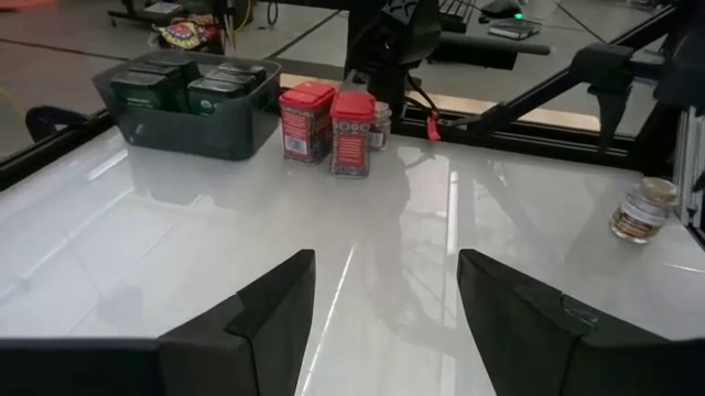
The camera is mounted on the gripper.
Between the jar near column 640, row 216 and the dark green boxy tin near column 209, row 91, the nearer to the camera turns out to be the jar.
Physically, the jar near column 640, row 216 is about 0.067 meters in length.
